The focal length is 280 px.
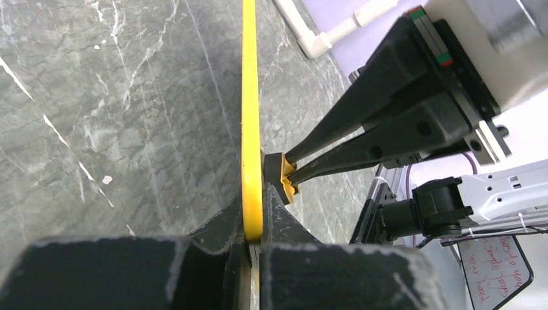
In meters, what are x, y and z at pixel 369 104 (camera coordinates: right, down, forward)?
(0.050, -0.027, 0.144)

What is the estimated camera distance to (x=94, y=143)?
214mm

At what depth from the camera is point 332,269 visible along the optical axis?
0.03m

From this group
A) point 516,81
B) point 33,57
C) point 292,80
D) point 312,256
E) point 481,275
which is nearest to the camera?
point 312,256

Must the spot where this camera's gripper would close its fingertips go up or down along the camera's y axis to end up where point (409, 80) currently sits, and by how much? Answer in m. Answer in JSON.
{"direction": "up", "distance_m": 0.051}

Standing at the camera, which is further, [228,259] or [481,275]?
[481,275]

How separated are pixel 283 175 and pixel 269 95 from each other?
25.4 cm

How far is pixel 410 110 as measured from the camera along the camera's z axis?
126 millimetres

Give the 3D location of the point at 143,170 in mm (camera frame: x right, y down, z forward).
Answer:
(-109, 11, 235)

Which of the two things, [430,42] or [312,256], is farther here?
[430,42]

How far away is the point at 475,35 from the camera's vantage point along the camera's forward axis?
0.361 ft

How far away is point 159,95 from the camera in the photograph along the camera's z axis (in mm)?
272

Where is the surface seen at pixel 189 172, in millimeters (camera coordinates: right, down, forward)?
(-80, 15, 266)

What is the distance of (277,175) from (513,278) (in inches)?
30.25

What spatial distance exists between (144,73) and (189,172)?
0.10 meters

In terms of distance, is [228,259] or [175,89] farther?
[175,89]

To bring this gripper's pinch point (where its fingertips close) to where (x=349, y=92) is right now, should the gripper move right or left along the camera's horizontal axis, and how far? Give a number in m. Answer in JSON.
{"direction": "right", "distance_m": 0.048}

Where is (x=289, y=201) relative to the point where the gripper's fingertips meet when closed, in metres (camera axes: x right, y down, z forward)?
(0.016, 0.011, 0.027)

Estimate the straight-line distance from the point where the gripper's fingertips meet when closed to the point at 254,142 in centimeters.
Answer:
5.8

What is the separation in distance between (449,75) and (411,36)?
0.078ft

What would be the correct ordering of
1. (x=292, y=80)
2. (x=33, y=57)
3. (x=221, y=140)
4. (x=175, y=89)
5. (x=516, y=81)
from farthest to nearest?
(x=292, y=80), (x=221, y=140), (x=175, y=89), (x=33, y=57), (x=516, y=81)

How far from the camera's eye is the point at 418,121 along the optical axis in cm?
12.6

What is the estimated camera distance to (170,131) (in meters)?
0.27

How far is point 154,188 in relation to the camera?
236 mm

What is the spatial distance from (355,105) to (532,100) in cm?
64.2

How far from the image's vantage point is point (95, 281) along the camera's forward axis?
0.03m

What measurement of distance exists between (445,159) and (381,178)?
0.757 ft
